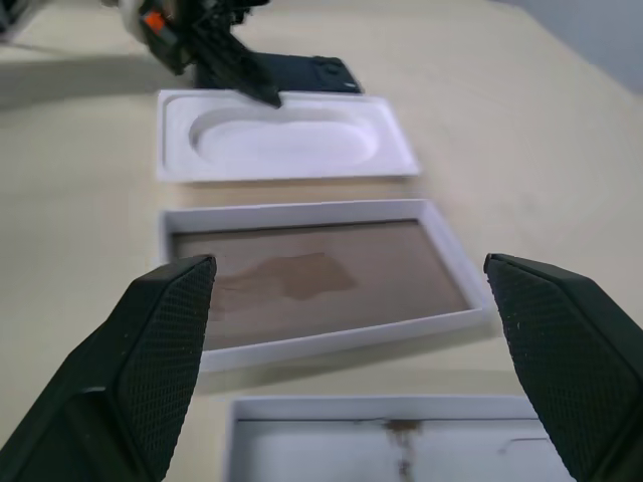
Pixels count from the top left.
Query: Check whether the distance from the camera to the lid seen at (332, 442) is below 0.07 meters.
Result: nope
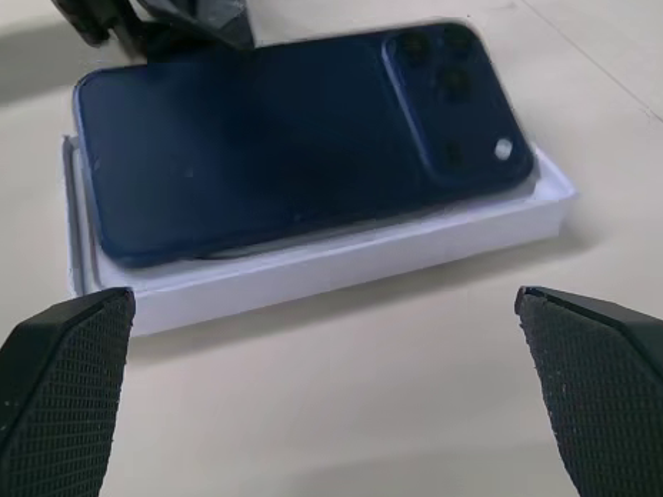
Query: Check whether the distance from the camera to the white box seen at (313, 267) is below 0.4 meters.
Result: yep
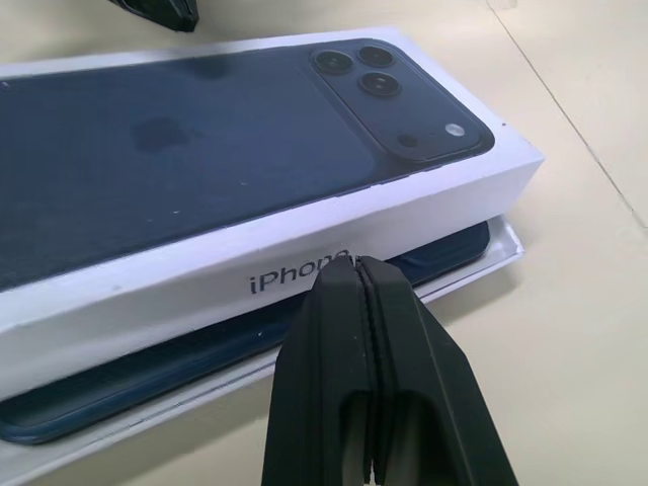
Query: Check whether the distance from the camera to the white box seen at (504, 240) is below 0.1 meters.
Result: nope
